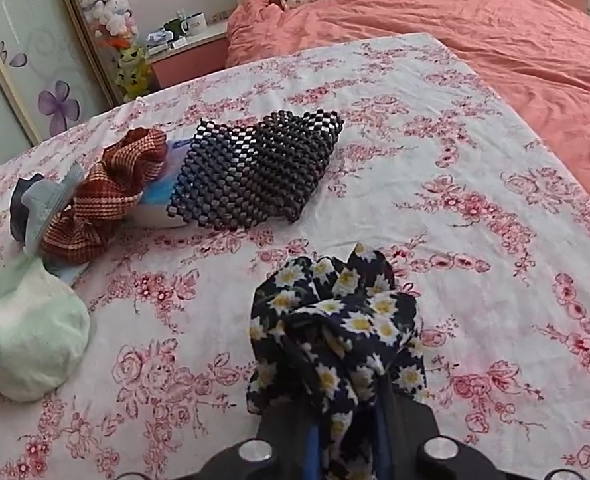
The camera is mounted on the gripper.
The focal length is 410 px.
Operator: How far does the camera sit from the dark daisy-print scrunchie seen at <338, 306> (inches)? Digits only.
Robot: 4.0
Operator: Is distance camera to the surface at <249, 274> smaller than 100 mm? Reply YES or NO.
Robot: NO
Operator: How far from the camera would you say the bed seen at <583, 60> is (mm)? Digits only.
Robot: 867
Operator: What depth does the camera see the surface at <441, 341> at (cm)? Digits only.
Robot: 14.1
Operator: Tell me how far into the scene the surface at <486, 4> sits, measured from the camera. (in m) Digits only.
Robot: 1.325
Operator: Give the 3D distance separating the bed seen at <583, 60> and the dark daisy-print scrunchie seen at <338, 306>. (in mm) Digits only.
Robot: 1226
